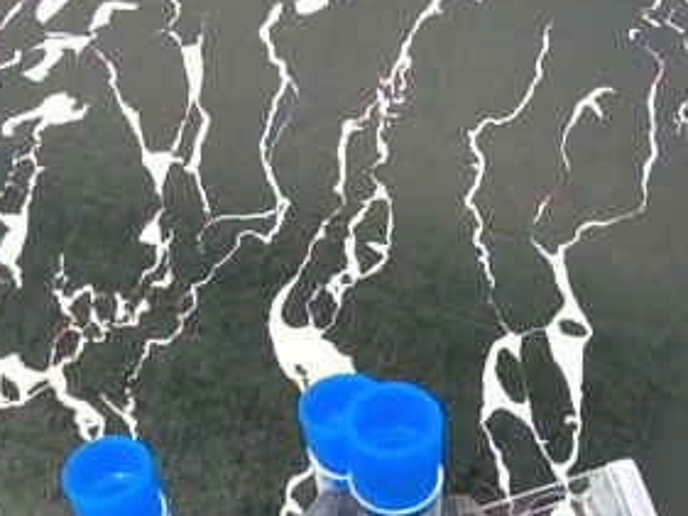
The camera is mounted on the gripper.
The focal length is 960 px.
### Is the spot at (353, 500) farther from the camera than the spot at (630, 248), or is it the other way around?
spot at (630, 248)

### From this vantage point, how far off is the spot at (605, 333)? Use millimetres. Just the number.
233

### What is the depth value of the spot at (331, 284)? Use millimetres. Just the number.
245

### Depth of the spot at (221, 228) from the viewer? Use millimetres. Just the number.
254

